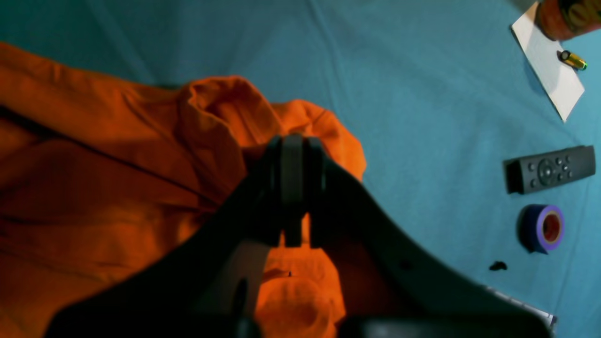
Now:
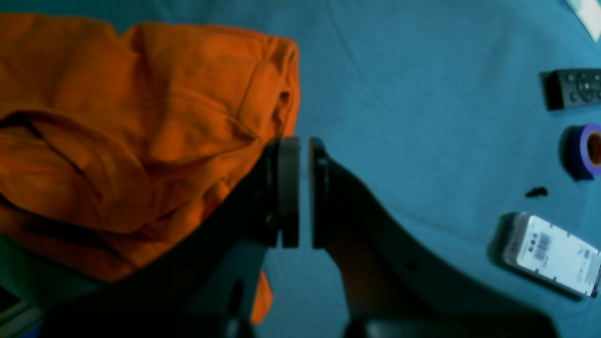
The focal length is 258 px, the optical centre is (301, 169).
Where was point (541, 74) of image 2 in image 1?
[504, 161]
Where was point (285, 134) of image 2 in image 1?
hidden
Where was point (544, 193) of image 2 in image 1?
[504, 267]
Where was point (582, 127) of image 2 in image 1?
[540, 209]
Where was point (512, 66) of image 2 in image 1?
[483, 155]
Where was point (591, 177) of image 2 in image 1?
[545, 252]
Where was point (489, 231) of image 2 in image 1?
hidden
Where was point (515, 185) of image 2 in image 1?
[483, 263]
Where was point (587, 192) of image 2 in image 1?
[538, 261]
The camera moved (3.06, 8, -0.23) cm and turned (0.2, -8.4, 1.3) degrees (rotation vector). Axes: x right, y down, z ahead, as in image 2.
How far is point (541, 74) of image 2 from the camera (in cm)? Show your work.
Same point in image 1: (504, 161)
Lens distortion: small
With the camera's turn undone = (504, 161) rotated by (-0.2, 8.4, -1.3) degrees = (573, 155)
Shift in y = 155 - 74 = 81 px
Pixels from centre = 155 - 169 = -14 px
Depth = (focal length * move down - pixels from centre * move ahead) / shift = (258 * 8 - (-14) * (-0.23)) / 81 = (2064 - 3.22) / 81 = 2060.78 / 81 = 25.4 cm
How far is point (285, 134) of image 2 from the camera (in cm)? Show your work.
Same point in image 1: hidden, so can't triangulate
Estimated depth ~ 20.1 cm
